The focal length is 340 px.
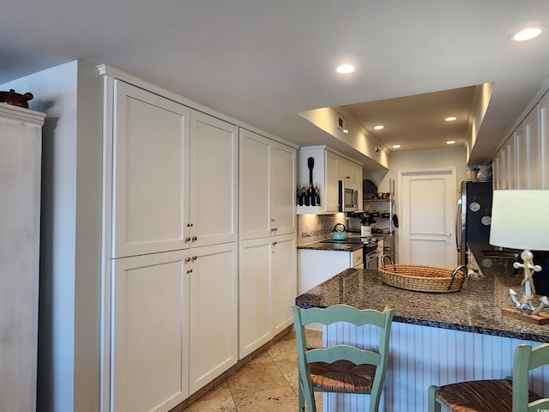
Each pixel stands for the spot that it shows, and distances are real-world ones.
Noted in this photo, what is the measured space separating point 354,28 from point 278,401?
92.6 inches

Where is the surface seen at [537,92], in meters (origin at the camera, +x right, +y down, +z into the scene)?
(1.62, -0.70, 2.10)

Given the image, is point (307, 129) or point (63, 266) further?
point (307, 129)

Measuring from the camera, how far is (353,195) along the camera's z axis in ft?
16.2

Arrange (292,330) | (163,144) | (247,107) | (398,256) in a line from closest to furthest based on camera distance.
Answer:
1. (163,144)
2. (247,107)
3. (292,330)
4. (398,256)

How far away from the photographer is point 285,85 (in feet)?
6.65

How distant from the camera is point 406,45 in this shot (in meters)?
1.54

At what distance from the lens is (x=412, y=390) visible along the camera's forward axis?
1.58 meters

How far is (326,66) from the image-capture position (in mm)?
1761

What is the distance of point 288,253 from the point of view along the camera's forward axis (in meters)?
3.71

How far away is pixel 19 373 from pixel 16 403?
0.13m

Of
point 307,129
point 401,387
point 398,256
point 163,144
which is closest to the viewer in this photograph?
point 401,387

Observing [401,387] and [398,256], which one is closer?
[401,387]

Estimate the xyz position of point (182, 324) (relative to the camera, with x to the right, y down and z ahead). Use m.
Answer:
(-0.60, 0.77, 2.22)

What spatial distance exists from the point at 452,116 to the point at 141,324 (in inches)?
149

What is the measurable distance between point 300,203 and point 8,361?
2.93 metres

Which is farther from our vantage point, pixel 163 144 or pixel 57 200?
pixel 163 144

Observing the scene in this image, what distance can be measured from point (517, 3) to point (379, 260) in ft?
14.1

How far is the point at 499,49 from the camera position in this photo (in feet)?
5.14

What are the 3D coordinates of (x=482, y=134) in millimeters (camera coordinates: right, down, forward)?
(1992, -686, 3264)

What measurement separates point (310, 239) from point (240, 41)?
312 cm

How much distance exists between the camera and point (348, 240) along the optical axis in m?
4.65

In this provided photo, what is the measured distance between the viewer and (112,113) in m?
1.79
